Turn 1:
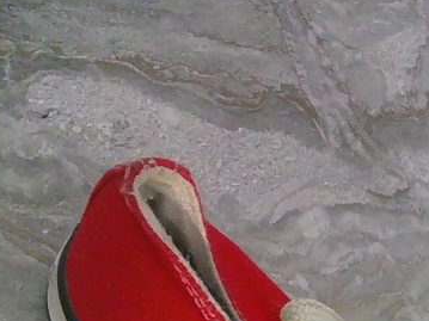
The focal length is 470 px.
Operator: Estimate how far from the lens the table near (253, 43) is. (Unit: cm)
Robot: 31.1
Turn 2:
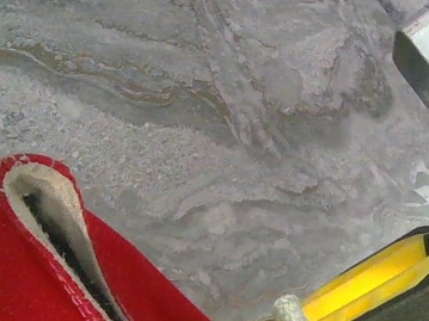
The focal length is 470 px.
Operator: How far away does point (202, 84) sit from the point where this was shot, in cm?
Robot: 31.0
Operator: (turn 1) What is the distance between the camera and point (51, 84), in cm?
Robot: 22.6
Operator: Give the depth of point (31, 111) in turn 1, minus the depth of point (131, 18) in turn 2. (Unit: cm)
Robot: -9.4
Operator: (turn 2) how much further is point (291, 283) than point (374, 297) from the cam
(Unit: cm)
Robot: 15.2
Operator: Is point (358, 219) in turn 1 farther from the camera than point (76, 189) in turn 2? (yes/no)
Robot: yes
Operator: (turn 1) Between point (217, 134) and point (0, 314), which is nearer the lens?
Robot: point (0, 314)
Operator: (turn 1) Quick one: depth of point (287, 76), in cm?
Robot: 30.8
